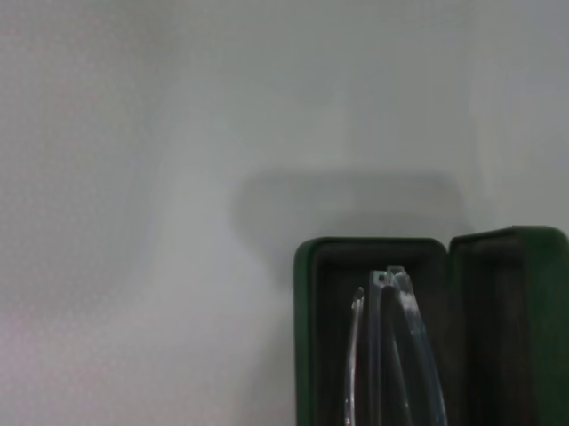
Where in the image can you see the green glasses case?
(311, 337)

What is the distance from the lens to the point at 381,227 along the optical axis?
0.780 feet

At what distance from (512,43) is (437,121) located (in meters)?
0.065

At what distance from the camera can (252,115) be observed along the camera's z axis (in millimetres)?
222

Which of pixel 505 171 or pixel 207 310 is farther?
pixel 505 171

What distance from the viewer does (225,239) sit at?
8.38 inches

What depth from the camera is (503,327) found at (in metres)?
0.201

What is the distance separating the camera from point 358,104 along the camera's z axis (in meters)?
0.240

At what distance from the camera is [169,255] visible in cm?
20.5

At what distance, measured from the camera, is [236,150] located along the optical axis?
21.8 centimetres

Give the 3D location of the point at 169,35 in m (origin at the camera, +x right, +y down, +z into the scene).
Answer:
(-0.048, -0.071, 0.214)

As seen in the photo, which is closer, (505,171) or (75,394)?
(75,394)

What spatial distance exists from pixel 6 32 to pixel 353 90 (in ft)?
0.452

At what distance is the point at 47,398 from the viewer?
0.610ft

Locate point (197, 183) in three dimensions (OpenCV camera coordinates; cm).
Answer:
(-3.6, -1.2, 21.1)

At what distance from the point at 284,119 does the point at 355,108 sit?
0.113 feet

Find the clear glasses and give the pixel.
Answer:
[392,355]

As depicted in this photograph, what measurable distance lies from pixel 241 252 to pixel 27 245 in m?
0.076
